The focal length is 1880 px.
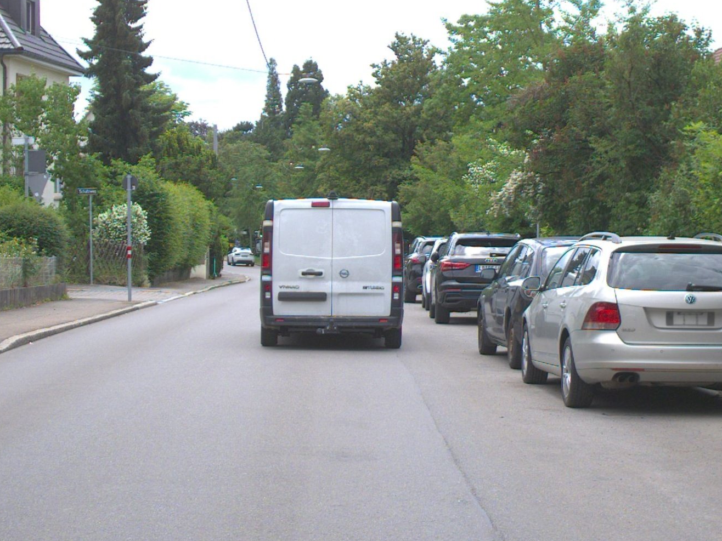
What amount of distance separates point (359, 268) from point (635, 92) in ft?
42.5

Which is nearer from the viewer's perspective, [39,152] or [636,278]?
[636,278]

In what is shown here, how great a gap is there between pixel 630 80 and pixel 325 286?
13.5 metres

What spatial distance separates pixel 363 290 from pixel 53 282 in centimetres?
1819

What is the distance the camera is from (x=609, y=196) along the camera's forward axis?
125ft

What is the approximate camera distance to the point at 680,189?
108 ft

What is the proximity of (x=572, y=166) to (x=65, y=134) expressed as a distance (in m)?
21.8

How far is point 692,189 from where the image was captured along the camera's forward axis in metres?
32.4

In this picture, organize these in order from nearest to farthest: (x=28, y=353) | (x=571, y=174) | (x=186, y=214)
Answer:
(x=28, y=353)
(x=571, y=174)
(x=186, y=214)

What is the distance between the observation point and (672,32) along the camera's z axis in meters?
35.6

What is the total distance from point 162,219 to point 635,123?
27142 mm

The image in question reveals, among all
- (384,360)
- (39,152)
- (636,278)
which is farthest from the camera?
(39,152)

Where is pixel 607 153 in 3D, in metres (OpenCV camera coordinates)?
(5.00, -2.35, 38.09)

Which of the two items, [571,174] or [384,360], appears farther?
[571,174]

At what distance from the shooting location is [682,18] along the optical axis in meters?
35.4

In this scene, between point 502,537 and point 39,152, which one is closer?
point 502,537

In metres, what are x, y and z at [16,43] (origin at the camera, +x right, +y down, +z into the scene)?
(-11.05, -7.22, 60.05)

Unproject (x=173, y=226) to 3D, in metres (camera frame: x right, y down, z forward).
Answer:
(-6.36, -1.49, 63.72)

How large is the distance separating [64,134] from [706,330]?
43.1 meters

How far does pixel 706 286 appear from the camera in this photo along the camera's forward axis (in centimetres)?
1519

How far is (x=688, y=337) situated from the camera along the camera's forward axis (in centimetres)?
1516

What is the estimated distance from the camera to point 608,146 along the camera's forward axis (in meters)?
34.9

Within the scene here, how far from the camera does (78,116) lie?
188 feet
